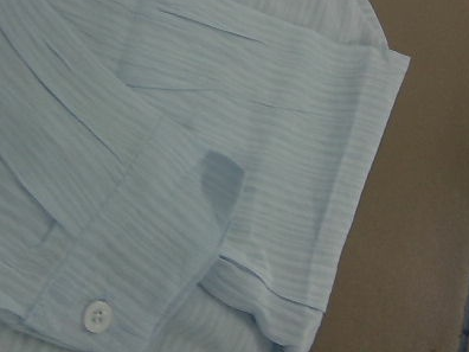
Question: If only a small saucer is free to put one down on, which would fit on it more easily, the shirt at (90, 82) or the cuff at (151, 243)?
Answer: the cuff

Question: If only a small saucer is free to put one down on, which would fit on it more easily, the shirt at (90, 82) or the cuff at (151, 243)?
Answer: the cuff

